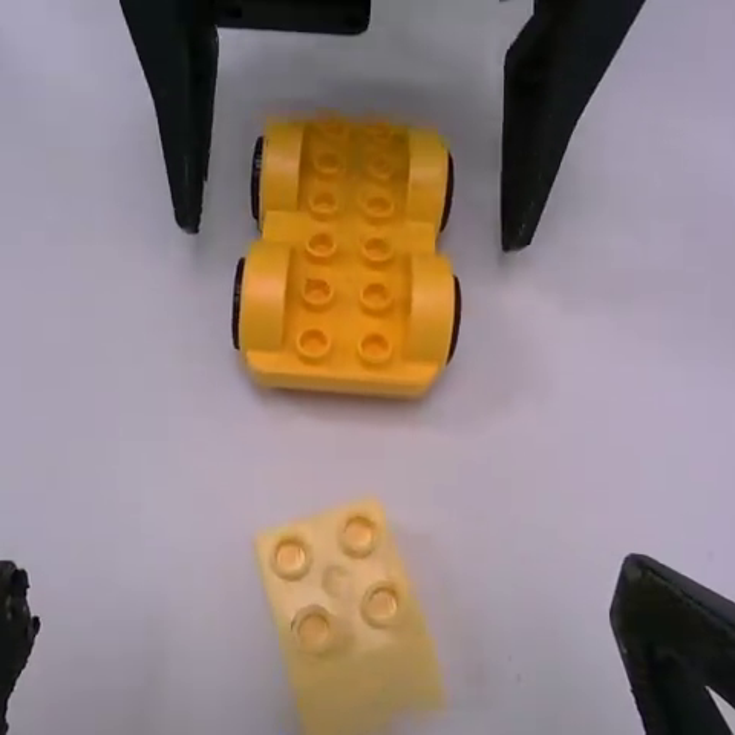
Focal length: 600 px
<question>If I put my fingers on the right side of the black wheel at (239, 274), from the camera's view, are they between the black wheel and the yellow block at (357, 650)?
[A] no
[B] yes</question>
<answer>[B]</answer>
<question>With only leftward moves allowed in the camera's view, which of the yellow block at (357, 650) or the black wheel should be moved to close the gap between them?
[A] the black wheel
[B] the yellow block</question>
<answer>[B]</answer>
